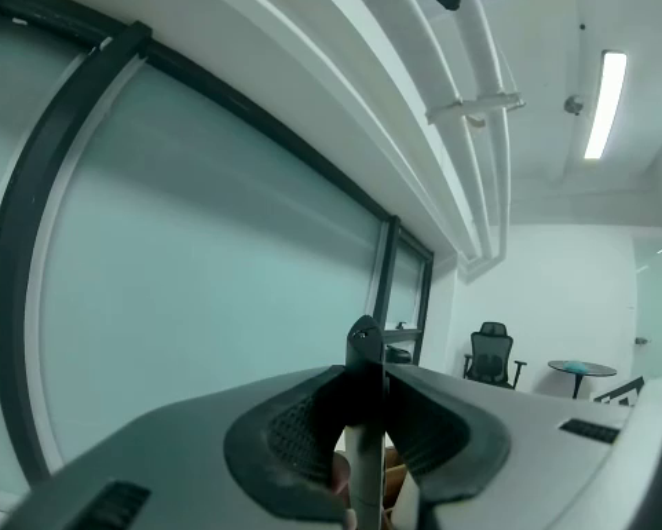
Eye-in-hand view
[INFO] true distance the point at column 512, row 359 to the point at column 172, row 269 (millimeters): 3264
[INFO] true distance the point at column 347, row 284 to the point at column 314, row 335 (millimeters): 353
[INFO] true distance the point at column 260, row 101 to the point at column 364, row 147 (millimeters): 472
